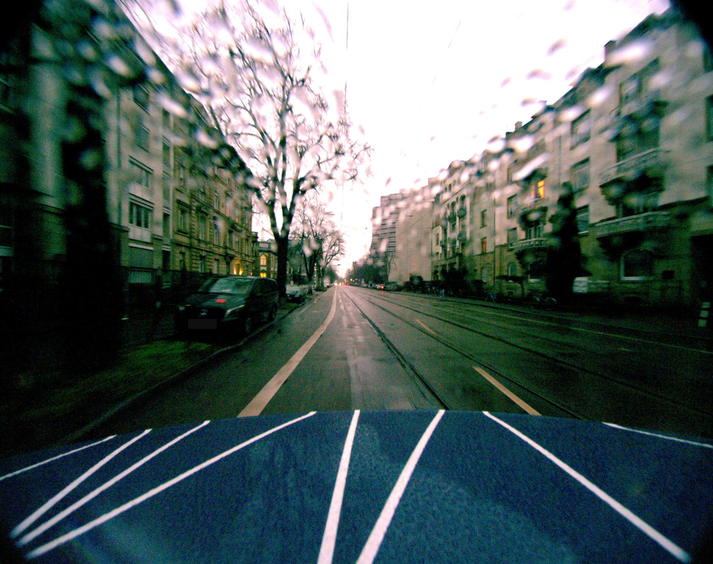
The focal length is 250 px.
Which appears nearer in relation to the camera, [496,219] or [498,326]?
[498,326]

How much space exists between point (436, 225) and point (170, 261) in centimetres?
4112

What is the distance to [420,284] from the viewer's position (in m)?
37.9

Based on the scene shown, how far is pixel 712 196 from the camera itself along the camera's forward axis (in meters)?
12.5

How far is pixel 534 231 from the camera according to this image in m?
24.1

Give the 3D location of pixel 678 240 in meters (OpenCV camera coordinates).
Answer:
(17.06, -2.38, 13.32)

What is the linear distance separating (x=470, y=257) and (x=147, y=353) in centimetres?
3515

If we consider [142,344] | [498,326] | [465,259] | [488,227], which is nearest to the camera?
[142,344]

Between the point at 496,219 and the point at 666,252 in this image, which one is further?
the point at 496,219

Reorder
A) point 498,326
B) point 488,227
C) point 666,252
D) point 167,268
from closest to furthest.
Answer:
point 498,326 < point 666,252 < point 167,268 < point 488,227

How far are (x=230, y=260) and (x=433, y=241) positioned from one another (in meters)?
35.6

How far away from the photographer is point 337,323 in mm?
10145

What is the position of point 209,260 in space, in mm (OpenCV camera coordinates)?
(-15441, -2542, 26091)

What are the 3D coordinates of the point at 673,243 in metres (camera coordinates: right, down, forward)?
(16.98, -2.25, 13.46)

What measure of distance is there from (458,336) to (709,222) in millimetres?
15568

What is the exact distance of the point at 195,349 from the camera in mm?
6123

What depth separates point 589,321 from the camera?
36.6ft

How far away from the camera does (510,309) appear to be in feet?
50.4

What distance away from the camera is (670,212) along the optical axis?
13606 mm

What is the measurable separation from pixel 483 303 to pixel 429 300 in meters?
5.05

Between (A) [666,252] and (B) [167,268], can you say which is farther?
(B) [167,268]

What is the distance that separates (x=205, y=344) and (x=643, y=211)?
2364cm

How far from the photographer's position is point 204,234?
25.6 metres
